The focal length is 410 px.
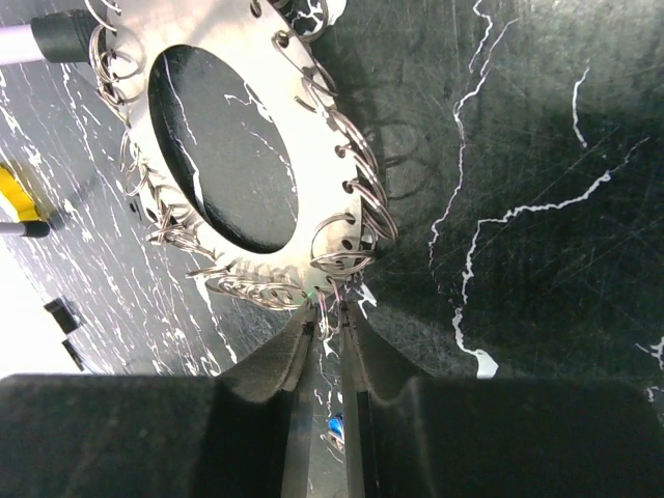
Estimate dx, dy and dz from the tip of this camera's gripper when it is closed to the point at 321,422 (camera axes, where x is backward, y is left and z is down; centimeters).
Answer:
(-9.2, 0.5, 8.1)

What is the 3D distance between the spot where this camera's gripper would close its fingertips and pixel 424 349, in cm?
3.9

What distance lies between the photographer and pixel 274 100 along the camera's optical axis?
0.414ft

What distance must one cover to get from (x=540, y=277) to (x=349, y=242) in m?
0.060

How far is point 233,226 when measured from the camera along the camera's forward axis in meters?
0.193

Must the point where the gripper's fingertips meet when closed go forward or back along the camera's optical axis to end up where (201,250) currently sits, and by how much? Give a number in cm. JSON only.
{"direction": "forward", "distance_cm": 7.0}

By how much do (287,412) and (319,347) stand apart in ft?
0.454

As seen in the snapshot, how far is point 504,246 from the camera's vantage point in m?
0.109

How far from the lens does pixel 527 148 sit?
0.093 m

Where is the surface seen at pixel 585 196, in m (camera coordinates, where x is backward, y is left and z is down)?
(-0.090, -0.057, -0.013)

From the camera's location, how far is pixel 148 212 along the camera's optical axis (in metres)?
0.239

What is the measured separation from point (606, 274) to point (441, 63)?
63 mm

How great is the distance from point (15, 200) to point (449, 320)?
1.592 feet

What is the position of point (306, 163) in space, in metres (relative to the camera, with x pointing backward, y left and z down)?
(-0.132, 0.008, -0.029)

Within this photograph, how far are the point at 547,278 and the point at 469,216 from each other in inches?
1.01

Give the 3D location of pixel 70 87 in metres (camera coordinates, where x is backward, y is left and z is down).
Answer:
(-0.233, 0.152, -0.096)

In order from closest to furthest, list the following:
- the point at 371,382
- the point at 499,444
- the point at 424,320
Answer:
the point at 499,444 < the point at 371,382 < the point at 424,320

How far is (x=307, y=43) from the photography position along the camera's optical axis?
11.5 centimetres

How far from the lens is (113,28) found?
160 millimetres

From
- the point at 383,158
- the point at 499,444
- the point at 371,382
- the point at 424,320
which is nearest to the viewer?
the point at 499,444

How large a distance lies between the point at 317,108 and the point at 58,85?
211 mm

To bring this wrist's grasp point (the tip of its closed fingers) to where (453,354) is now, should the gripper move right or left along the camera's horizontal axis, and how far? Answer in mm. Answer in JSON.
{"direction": "right", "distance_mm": 44}

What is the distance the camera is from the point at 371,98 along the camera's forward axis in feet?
0.367

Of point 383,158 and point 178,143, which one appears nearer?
point 383,158

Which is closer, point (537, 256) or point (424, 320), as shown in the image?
point (537, 256)

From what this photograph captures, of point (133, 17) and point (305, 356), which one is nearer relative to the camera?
point (305, 356)

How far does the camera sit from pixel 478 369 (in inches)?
5.41
